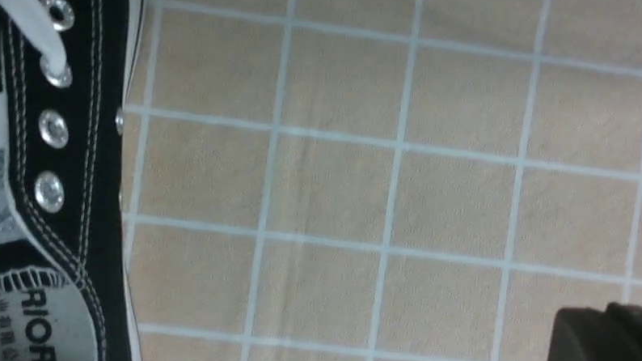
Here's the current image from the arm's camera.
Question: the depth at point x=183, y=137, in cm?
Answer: about 26.8cm

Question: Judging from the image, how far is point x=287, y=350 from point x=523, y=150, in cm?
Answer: about 11.6cm

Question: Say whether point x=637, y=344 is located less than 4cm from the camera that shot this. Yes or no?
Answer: no

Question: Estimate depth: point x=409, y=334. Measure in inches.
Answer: about 10.8in

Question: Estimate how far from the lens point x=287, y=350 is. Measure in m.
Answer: about 0.271m

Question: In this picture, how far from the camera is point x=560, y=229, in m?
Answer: about 0.278m

